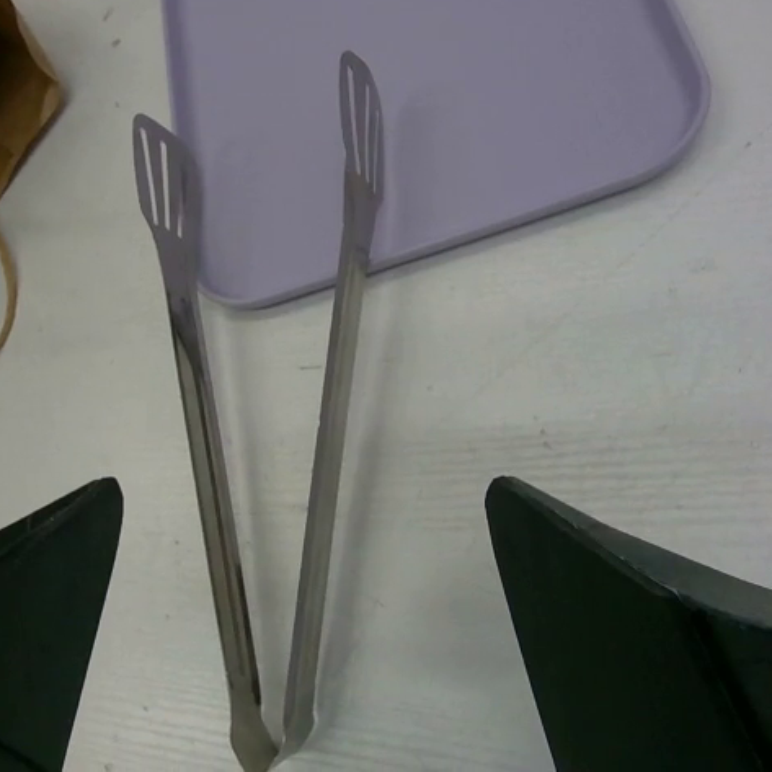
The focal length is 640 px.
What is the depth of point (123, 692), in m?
0.263
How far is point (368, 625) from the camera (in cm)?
23.4
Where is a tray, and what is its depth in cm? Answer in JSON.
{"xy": [536, 102], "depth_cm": 26.5}
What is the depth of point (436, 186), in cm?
27.1
